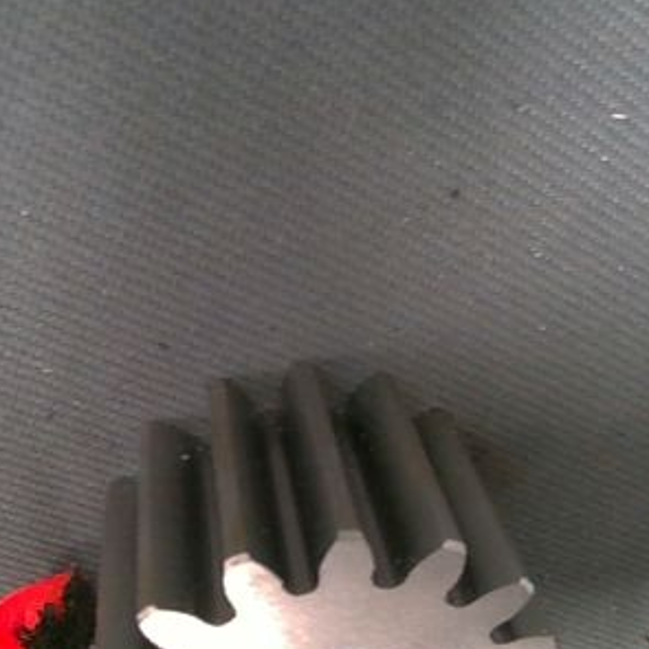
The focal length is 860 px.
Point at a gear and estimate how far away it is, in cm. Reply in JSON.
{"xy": [317, 564], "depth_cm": 6.7}
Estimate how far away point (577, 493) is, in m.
0.099
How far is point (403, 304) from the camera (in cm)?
8.1
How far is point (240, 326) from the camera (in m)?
0.080
